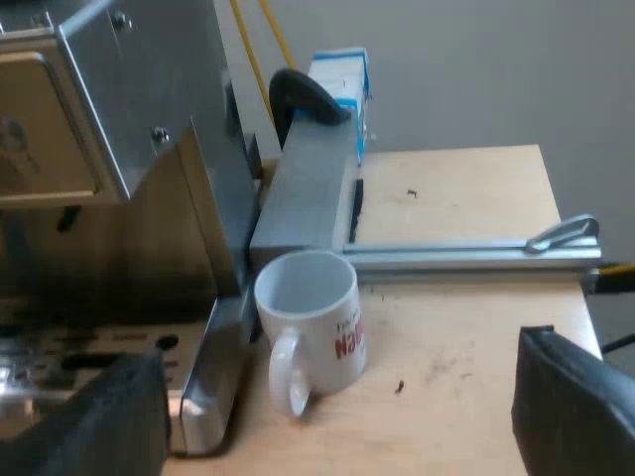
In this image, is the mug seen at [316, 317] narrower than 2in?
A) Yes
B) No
B
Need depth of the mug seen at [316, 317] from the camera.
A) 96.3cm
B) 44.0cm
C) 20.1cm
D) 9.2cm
B
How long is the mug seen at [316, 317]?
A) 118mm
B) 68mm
A
